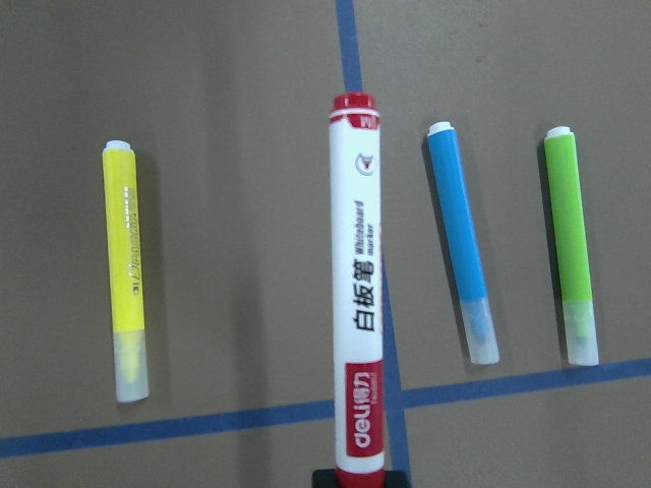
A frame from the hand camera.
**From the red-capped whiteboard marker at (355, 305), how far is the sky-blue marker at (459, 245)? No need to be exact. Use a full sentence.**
Taking depth into account, the red-capped whiteboard marker at (355, 305) and the sky-blue marker at (459, 245) are 14 cm apart.

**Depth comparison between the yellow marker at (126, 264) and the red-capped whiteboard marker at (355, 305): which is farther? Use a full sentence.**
Between the yellow marker at (126, 264) and the red-capped whiteboard marker at (355, 305), the one lying at greater depth is the yellow marker.

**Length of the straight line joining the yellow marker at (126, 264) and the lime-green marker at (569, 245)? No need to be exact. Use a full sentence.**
Going straight from the yellow marker at (126, 264) to the lime-green marker at (569, 245) covers 24 cm.

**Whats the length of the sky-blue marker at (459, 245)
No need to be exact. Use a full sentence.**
The length of the sky-blue marker at (459, 245) is about 14 cm.

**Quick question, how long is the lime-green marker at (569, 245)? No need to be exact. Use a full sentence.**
Measured end to end, the lime-green marker at (569, 245) is approximately 13 cm.

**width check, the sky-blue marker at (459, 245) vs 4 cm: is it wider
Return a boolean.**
False

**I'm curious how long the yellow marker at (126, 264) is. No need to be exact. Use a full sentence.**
Based on the photo, the length of the yellow marker at (126, 264) is estimated at 14 cm.

